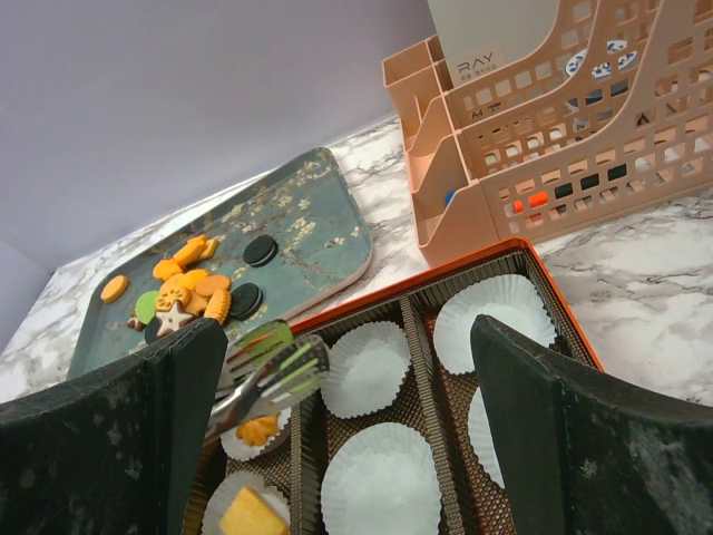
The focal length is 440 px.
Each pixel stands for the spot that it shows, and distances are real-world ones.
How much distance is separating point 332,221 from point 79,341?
41.2cm

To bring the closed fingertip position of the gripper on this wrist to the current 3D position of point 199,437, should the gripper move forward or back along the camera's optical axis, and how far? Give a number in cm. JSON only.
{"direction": "back", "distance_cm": 2.1}

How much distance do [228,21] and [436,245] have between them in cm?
43.5

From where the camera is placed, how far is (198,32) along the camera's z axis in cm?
58.6

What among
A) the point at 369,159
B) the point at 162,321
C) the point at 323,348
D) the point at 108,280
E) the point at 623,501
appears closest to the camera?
the point at 623,501

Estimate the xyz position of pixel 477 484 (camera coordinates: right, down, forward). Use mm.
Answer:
(76, 139, 282)

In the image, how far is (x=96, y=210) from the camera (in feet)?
2.649

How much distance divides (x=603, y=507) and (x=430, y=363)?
0.264 meters

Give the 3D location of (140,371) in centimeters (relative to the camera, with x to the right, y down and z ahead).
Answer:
(-4.9, 2.2, 9.7)

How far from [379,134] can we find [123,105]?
39.5 cm

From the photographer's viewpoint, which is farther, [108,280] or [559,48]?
[108,280]

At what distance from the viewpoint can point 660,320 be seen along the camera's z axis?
304 millimetres

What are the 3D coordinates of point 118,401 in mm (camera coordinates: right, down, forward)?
(-49, 26, 87)

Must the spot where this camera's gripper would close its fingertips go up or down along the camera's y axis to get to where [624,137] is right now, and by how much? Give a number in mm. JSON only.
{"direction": "up", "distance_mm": 118}

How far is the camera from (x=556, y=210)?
1.229 ft

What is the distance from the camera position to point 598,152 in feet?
1.078

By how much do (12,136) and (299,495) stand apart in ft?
2.486

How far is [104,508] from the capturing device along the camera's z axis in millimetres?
82

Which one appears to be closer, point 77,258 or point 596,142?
point 596,142

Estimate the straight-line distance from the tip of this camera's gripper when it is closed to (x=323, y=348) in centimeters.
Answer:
15.9

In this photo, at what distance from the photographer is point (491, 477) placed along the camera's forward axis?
279 millimetres

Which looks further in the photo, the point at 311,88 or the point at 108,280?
the point at 108,280

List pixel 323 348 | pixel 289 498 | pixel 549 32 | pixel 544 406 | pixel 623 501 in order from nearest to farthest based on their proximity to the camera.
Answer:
1. pixel 623 501
2. pixel 544 406
3. pixel 323 348
4. pixel 289 498
5. pixel 549 32

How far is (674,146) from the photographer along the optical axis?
32.3cm

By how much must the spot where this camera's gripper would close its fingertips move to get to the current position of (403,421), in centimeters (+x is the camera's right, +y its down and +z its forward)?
(3.9, 9.7, 18.6)

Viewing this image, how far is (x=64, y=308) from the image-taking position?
30.10 inches

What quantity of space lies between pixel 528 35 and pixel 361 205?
260 millimetres
